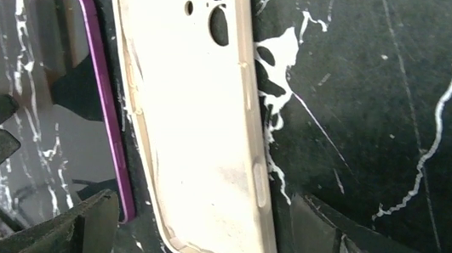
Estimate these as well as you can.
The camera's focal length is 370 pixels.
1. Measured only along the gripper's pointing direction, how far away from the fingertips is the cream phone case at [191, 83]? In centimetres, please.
4.9 centimetres
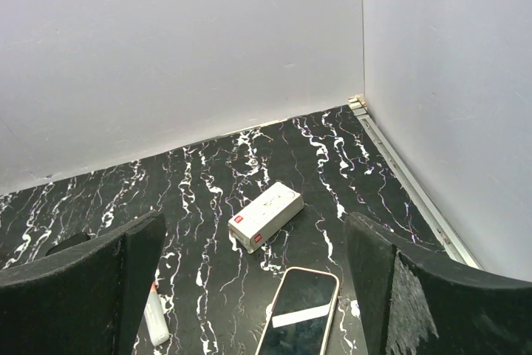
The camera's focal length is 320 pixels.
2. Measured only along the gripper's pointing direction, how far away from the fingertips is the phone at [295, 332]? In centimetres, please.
2.3 centimetres
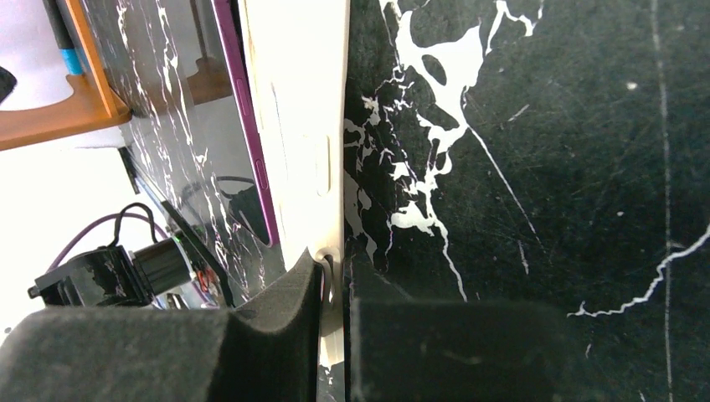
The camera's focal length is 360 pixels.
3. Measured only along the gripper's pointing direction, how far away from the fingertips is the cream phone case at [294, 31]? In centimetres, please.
4.5 centimetres
